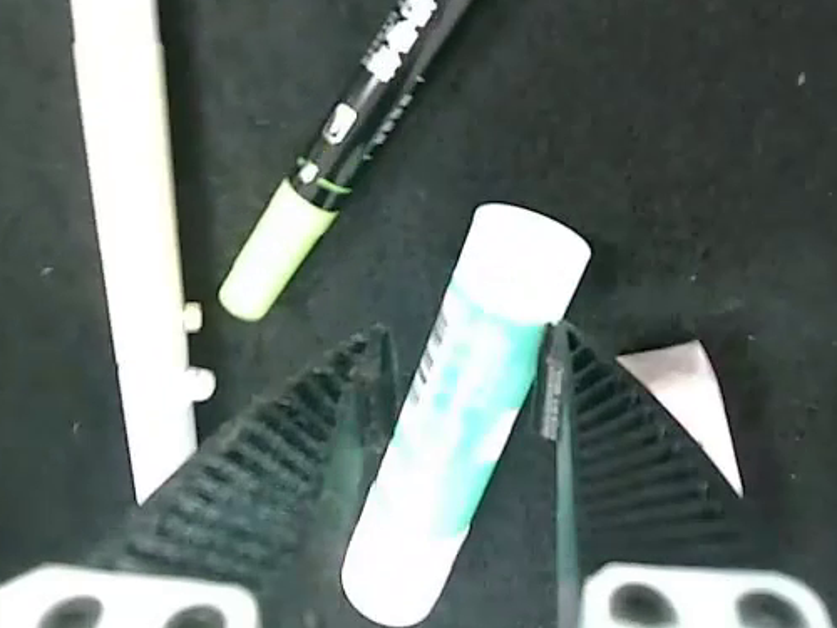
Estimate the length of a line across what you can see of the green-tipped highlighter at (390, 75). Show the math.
Real size ≈ 1.0 cm
Endpoints: (362, 56), (414, 92)
Apparent size = √((414 - 362)² + (92 - 56)²) = 63 px
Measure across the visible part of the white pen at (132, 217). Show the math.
Real size ≈ 1.4 cm
Endpoints: (96, 223), (177, 211)
Apparent size = √((177 - 96)² + (223 - 211)²) = 82 px
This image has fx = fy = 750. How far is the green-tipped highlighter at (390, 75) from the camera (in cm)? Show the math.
Distance = focal length × real size / apparent size = 750 × 1.0 / 63 = 11.9 cm
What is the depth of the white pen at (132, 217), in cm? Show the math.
Distance = focal length × real size / apparent size = 750 × 1.4 / 82 = 12.8 cm
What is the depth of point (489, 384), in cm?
12.5
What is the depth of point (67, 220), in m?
0.139
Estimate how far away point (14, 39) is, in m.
0.127
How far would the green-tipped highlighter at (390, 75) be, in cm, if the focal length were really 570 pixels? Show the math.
Distance = focal length × real size / apparent size = 570 × 1.0 / 63 = 9.0 cm
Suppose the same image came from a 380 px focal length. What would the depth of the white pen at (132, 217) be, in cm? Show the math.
Distance = focal length × real size / apparent size = 380 × 1.4 / 82 = 6.5 cm
